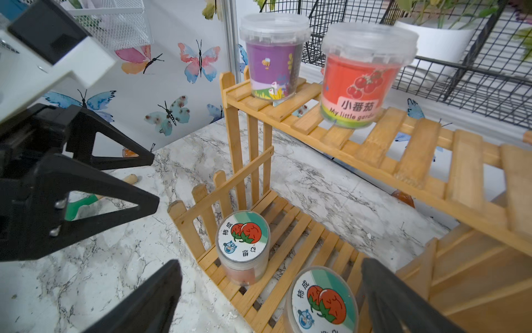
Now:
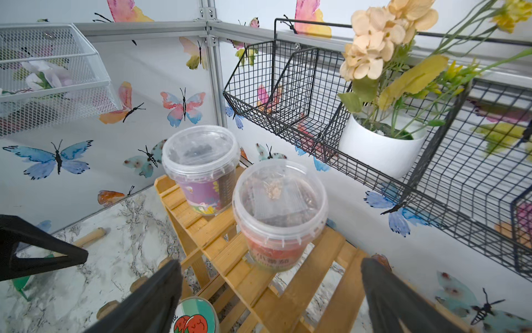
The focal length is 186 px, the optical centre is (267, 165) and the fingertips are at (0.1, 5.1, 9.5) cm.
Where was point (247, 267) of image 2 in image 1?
[324, 130]
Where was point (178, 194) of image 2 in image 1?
[243, 89]
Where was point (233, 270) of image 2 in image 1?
[314, 131]
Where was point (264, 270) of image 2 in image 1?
[342, 128]
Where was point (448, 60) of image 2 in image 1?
out of view
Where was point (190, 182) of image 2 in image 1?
[273, 45]
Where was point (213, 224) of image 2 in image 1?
[283, 107]
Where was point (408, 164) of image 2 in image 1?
[460, 53]
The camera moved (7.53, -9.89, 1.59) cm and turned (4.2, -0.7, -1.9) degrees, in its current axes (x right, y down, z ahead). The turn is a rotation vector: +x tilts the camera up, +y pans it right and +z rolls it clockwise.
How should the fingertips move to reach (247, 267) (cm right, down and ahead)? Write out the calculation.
Match in image 1: (324, 130)
Lens distortion: small, but non-square pixels can throw off triangulation
Estimated depth ≈ 16.0 cm
Right of the camera ≈ -1.7 cm
Down from the camera ≈ 8.2 cm
Offset = (right, down, depth) - fingertips = (-1.7, 8.2, 16.0) - (0.1, 5.1, 9.5) = (-1.8, 3.1, 6.5) cm
If I closed now, would that point be between the fingertips? no
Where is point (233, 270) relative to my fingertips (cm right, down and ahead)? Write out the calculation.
Match in image 1: (314, 131)
Lens distortion: small, but non-square pixels can throw off triangulation
Estimated depth ≈ 16.0 cm
Right of the camera ≈ -2.9 cm
Down from the camera ≈ 8.4 cm
Offset = (right, down, depth) - fingertips = (-2.9, 8.4, 16.0) - (0.1, 5.1, 9.5) = (-3.0, 3.3, 6.5) cm
If I closed now, would that point be between the fingertips? no
